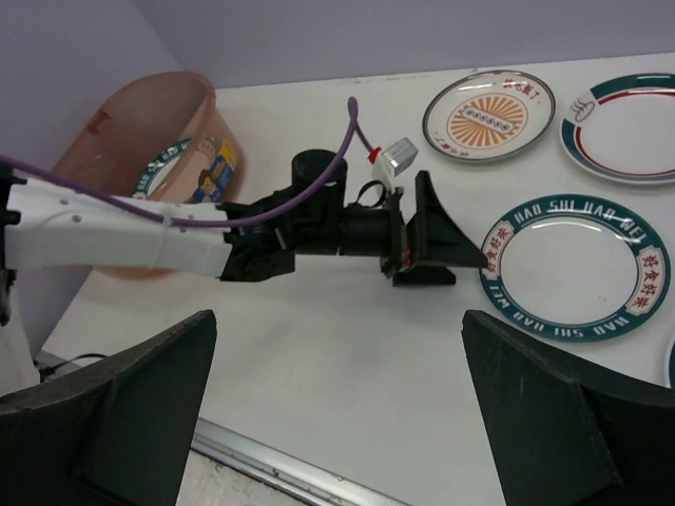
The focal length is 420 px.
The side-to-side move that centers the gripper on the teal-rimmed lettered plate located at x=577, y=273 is 28.5 cm right.
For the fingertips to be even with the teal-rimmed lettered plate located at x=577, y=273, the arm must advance 22.9 cm.
